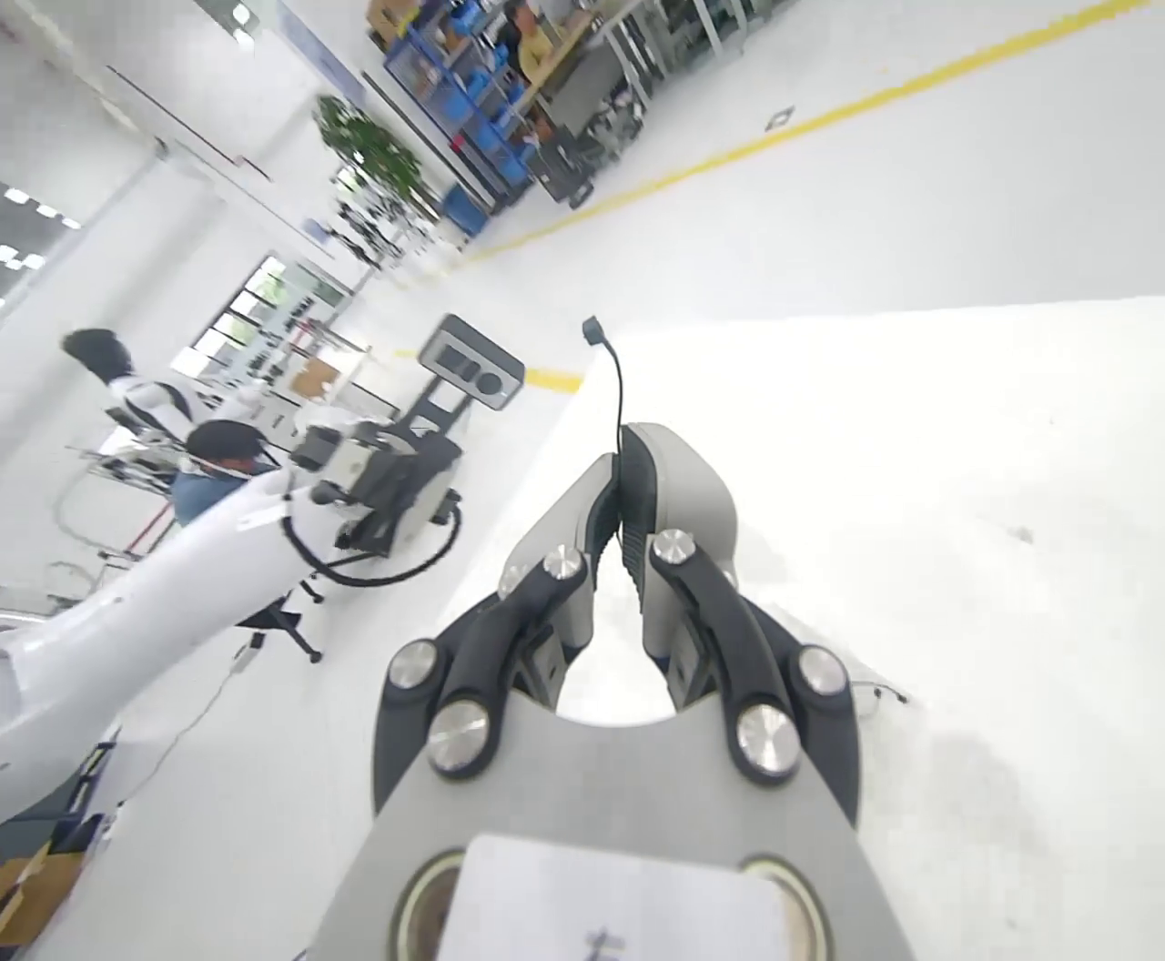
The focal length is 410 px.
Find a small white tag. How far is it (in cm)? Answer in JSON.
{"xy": [523, 899], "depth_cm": 4.2}
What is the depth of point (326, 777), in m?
1.68
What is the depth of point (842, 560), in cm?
29.3
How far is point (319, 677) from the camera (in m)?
2.11
